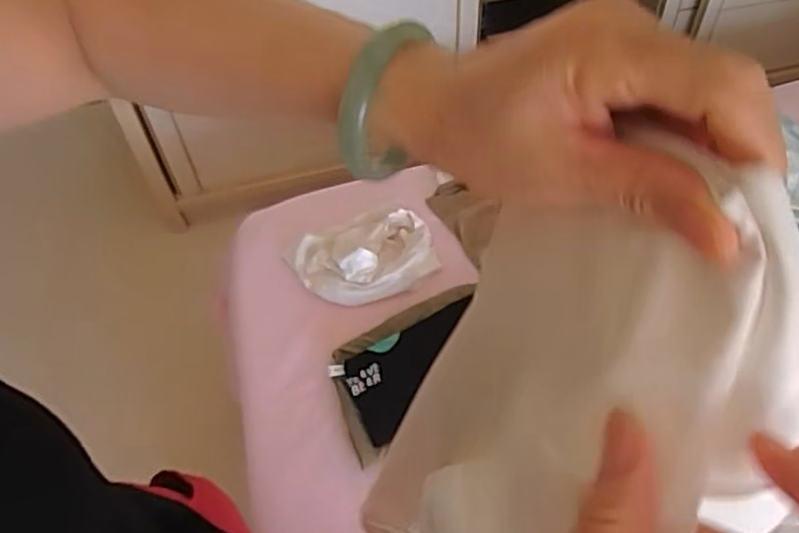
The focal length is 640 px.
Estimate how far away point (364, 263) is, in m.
1.042
